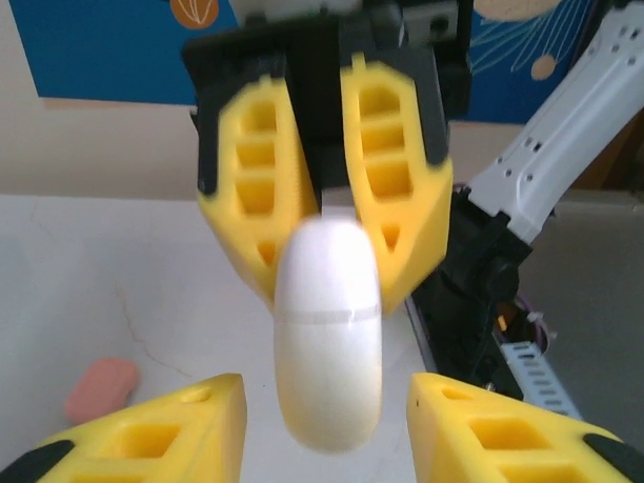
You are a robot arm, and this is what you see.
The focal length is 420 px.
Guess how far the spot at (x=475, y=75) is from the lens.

That's 60.4cm.

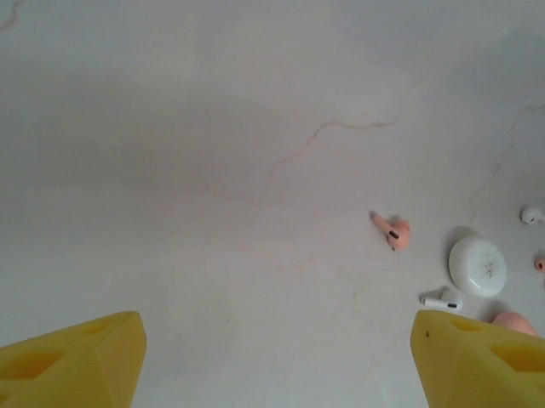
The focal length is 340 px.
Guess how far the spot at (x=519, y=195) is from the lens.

That's 32.0cm.

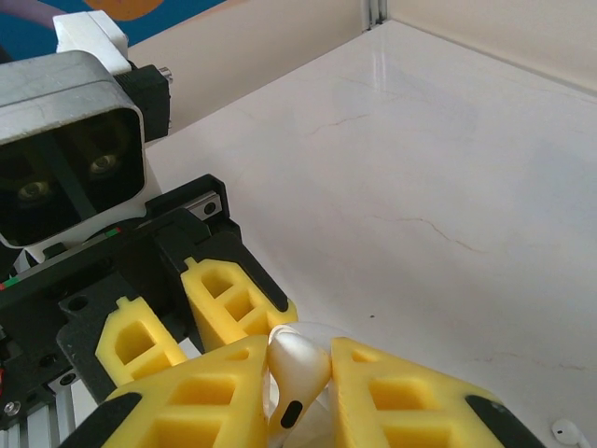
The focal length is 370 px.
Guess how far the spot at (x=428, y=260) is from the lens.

That's 37.4cm.

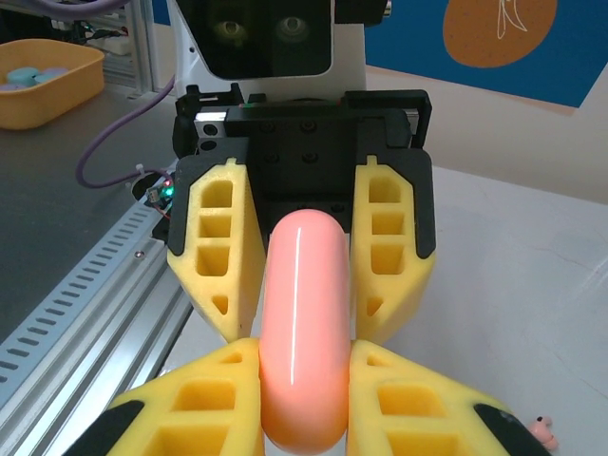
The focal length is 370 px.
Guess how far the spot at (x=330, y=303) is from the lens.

That's 8.0cm.

